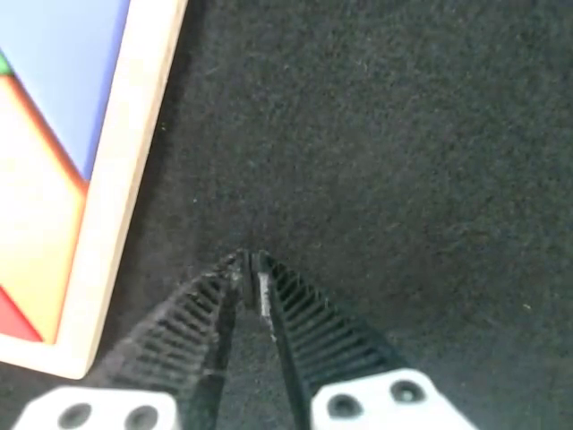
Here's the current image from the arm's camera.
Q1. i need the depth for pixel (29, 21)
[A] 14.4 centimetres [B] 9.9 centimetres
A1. B

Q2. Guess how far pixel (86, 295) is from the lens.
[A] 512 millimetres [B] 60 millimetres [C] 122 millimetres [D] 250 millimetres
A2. C

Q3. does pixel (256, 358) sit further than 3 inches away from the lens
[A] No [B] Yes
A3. B

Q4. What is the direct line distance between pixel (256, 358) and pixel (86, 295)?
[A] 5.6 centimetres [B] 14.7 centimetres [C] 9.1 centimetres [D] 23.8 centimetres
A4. A

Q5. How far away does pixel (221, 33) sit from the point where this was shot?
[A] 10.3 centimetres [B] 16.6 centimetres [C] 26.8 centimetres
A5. A

